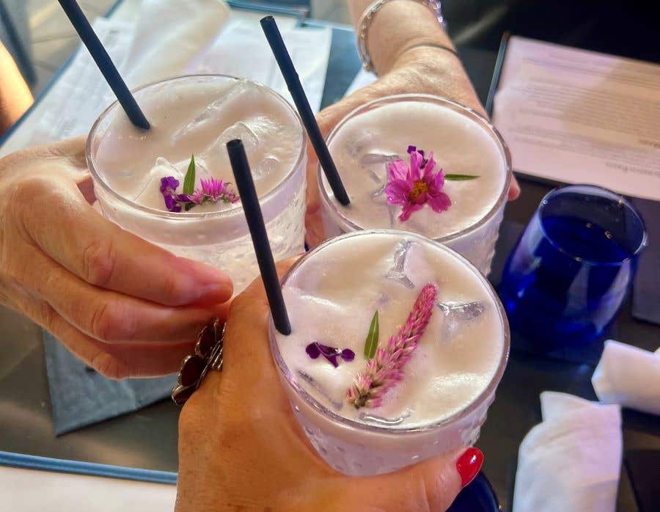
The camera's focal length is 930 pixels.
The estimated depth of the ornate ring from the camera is 43.1 cm.
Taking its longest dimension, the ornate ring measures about 4.3 cm.
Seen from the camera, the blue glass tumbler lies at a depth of 47.9 cm.
